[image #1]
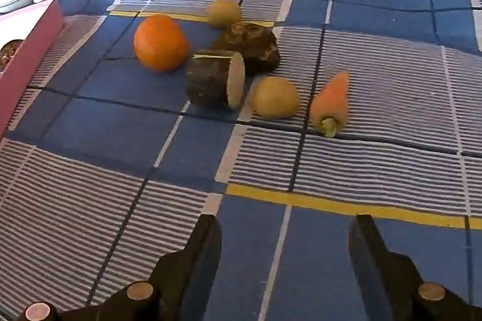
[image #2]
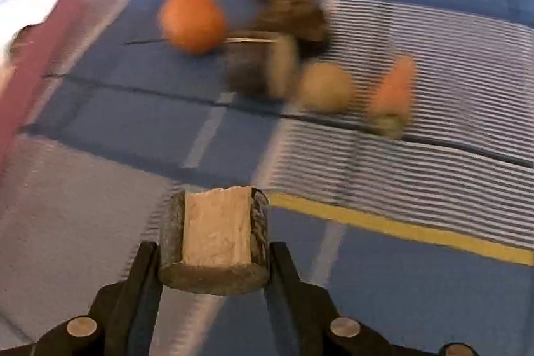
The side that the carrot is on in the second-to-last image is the right.
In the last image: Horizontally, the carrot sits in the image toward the right.
